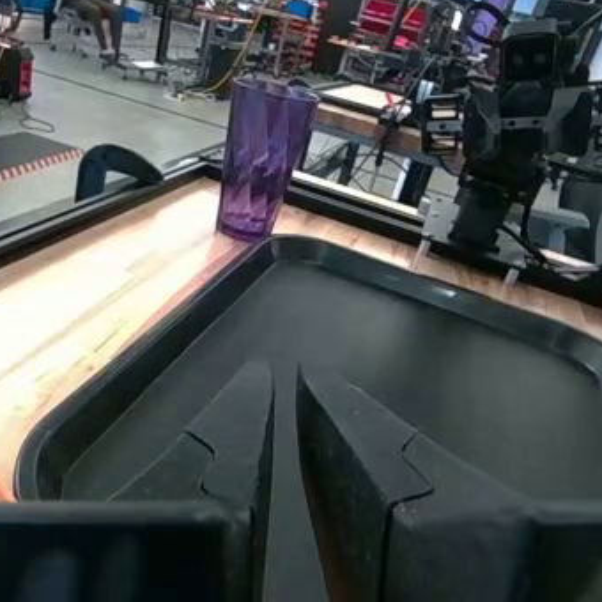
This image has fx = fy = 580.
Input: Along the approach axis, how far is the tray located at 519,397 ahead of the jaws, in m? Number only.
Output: 0.299
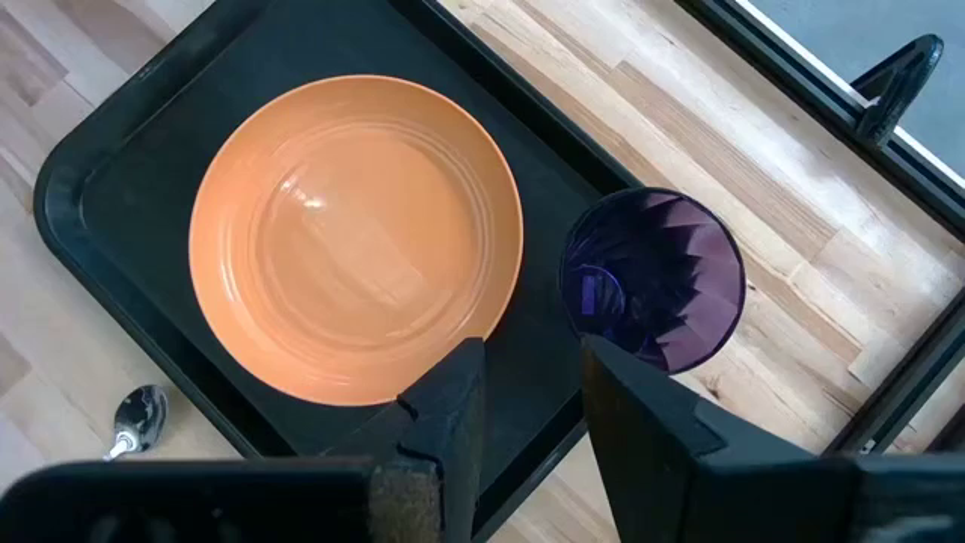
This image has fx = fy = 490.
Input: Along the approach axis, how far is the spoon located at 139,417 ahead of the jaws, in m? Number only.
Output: 0.209
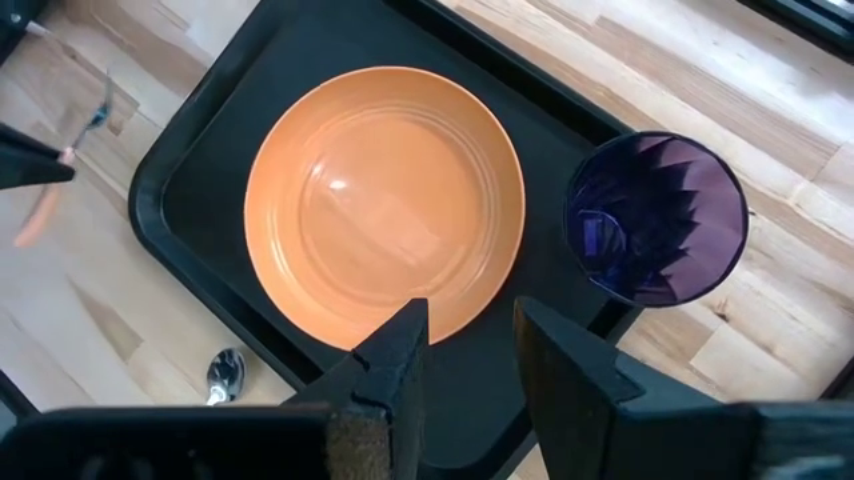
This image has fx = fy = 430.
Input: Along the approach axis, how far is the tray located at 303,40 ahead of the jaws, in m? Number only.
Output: 0.383
